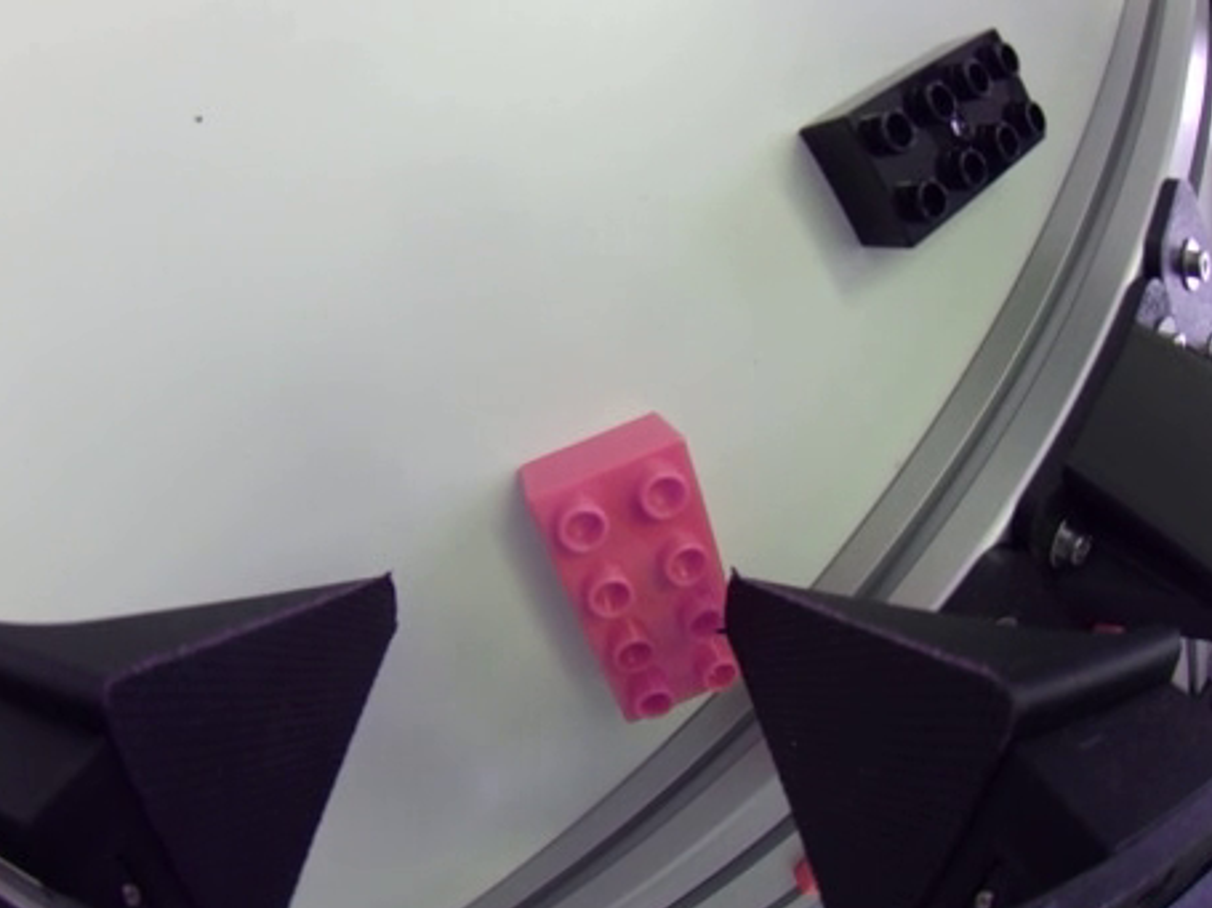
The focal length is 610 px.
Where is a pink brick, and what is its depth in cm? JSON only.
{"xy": [616, 504], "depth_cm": 11.1}
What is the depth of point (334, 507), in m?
0.125
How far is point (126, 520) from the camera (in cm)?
11.9
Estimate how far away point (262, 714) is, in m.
0.068
